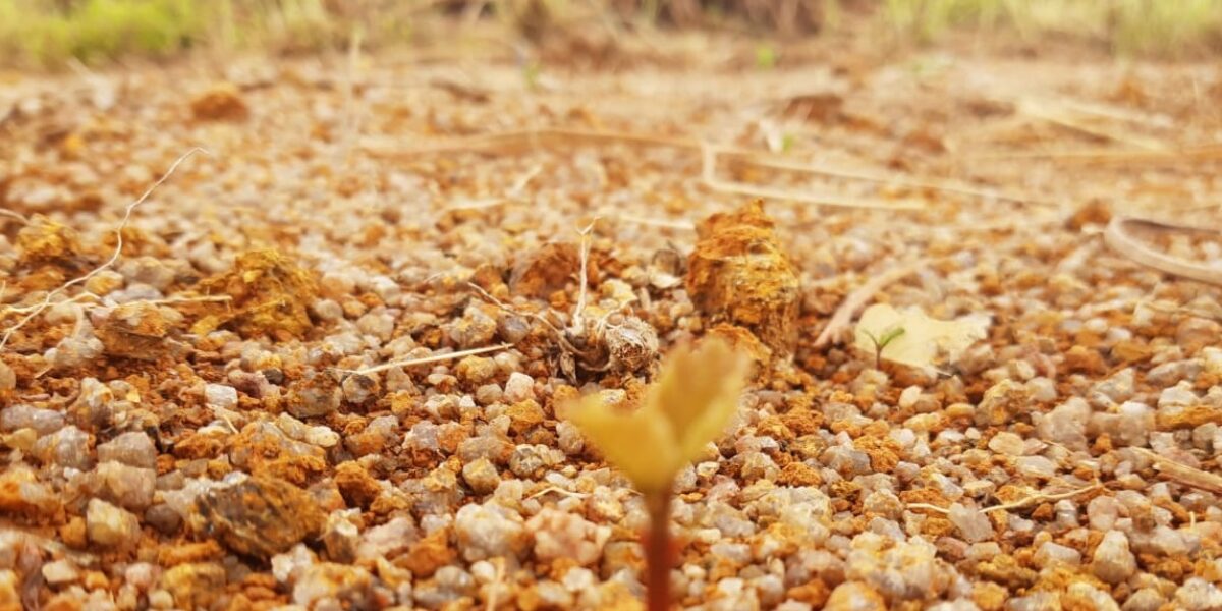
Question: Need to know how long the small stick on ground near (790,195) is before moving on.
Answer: 4.4 cm

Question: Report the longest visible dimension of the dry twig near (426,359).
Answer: 2.3 cm

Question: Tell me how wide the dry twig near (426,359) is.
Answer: 0.1 cm

